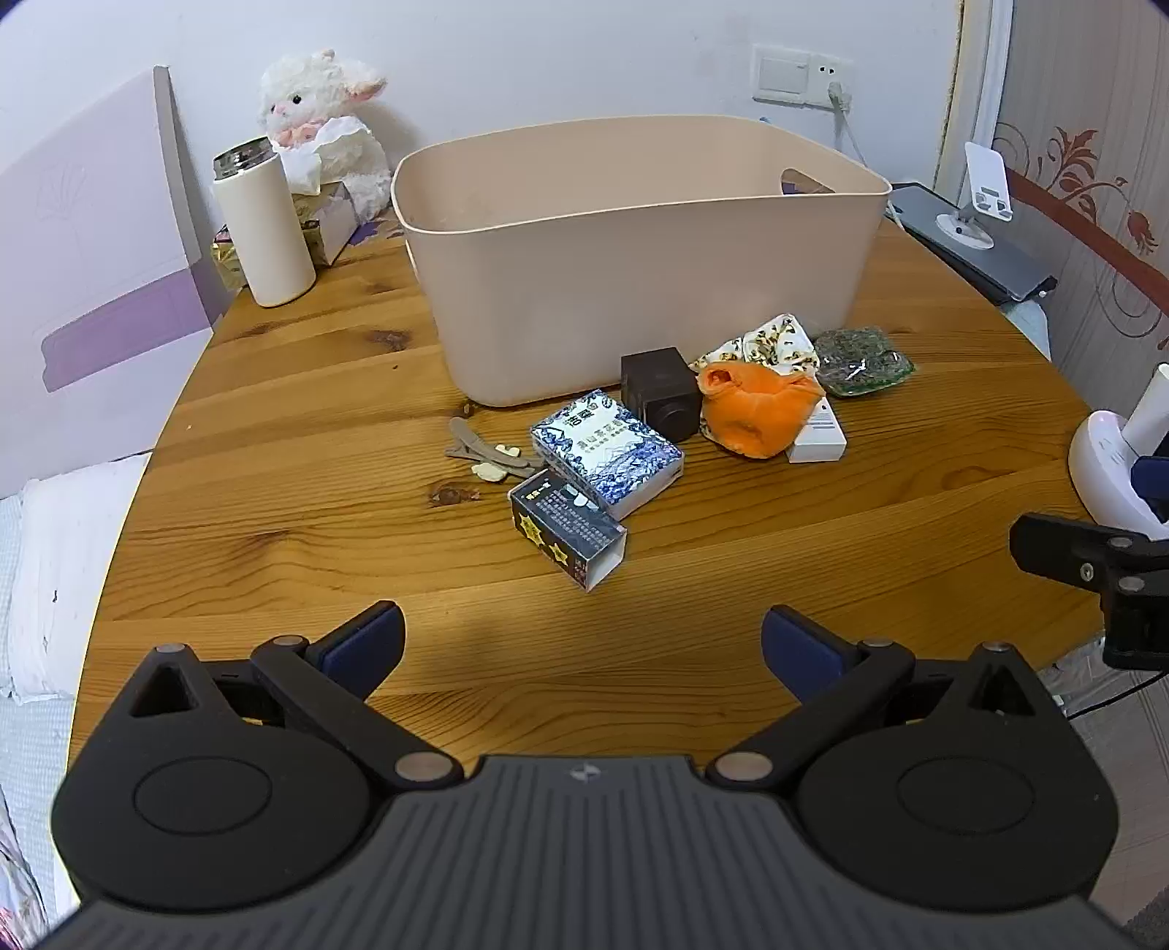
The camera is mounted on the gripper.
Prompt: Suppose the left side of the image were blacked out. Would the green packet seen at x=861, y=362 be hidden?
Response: no

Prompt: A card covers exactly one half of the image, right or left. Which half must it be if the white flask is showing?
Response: right

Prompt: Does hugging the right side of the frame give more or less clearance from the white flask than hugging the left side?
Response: more

